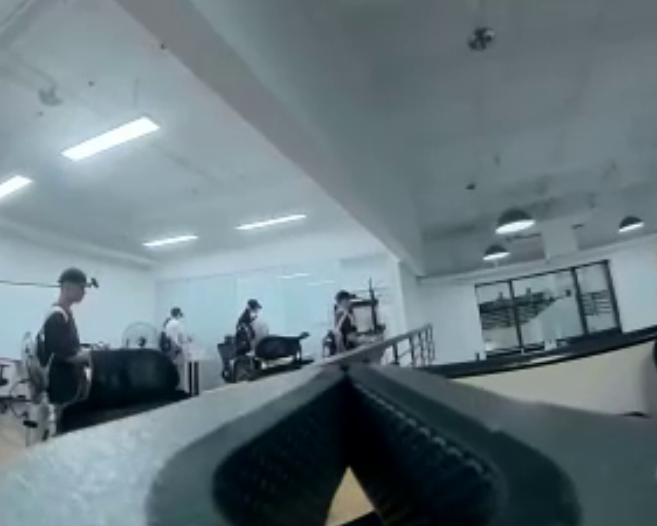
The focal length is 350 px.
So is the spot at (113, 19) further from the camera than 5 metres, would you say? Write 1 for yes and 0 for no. 0
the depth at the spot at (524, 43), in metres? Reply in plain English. The spot at (524, 43) has a depth from the camera of 2.776 metres.
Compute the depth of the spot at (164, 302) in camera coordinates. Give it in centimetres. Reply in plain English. The depth of the spot at (164, 302) is 633.7 centimetres.
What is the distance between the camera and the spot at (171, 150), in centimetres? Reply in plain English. The spot at (171, 150) sits 433.1 centimetres from the camera.
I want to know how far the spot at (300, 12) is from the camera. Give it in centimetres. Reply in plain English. The range from the camera to the spot at (300, 12) is 184.2 centimetres.
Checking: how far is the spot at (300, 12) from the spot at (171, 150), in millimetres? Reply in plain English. The 3D distance between the spot at (300, 12) and the spot at (171, 150) comes to 3157 millimetres.
